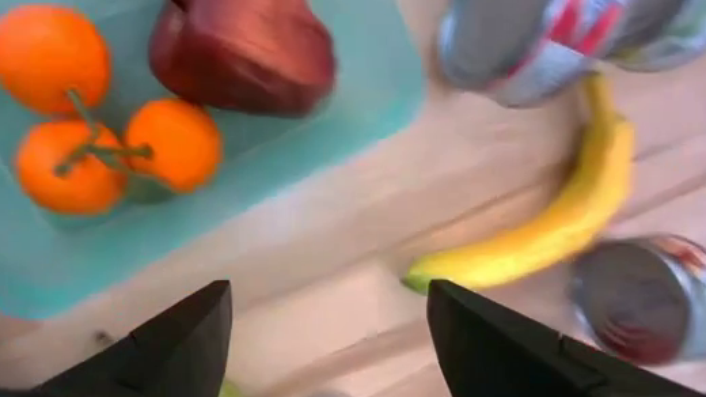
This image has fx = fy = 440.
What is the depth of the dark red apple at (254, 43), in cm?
18.0
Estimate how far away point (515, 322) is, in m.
0.08
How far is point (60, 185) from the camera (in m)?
0.19
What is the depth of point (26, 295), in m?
0.23
